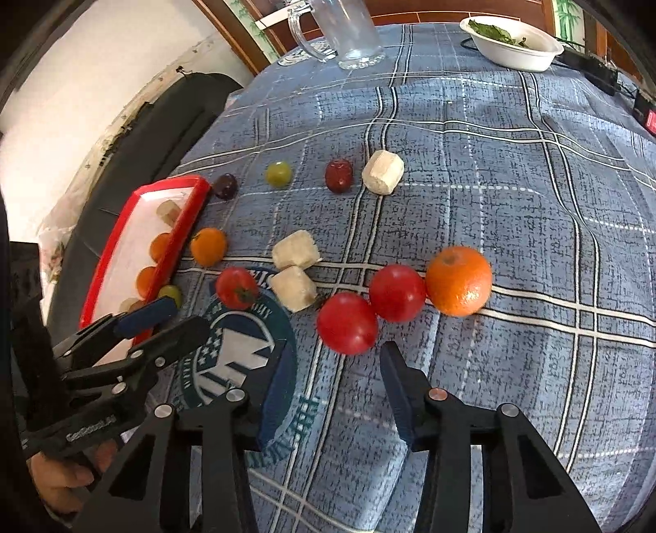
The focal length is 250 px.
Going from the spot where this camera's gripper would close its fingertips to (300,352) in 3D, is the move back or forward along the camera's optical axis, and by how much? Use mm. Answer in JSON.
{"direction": "forward", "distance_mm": 23}

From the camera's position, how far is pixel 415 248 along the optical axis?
5.85 inches

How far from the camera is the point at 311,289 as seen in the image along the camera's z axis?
15.2 cm

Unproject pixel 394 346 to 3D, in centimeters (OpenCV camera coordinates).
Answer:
(2.6, 2.9, 10.7)

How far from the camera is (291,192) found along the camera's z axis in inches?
8.20

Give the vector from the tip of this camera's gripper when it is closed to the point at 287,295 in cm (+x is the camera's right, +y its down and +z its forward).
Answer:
(-2.9, -2.9, 1.8)

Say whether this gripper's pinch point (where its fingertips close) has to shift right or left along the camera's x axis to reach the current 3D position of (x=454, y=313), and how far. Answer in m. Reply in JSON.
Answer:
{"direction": "right", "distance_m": 0.057}

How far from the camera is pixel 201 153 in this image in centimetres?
29.6

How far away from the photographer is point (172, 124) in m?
0.773

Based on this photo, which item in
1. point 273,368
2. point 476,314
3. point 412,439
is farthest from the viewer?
point 476,314

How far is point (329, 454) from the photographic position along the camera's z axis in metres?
0.121

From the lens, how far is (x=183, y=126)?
80.8 centimetres

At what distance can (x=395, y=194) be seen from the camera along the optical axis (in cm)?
16.8

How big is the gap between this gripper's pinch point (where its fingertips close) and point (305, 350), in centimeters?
3.0

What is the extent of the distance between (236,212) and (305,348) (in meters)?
0.156

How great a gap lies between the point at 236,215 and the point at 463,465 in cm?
24.9

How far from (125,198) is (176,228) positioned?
0.856 meters

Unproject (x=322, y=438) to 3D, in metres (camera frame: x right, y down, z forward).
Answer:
(-0.007, 0.091, 0.127)

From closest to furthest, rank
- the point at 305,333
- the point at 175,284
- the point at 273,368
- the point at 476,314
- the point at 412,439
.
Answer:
1. the point at 412,439
2. the point at 273,368
3. the point at 476,314
4. the point at 305,333
5. the point at 175,284

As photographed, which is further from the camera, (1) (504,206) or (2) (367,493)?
(1) (504,206)

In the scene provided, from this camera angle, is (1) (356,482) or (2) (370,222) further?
(2) (370,222)

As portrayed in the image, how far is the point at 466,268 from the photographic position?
105 mm

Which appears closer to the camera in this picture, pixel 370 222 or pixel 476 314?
pixel 476 314

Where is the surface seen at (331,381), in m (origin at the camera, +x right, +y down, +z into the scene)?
(-0.002, 0.058, 0.139)

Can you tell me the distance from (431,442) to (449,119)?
23.5 centimetres

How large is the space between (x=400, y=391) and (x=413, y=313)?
45 millimetres

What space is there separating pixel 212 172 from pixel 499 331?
0.355 meters
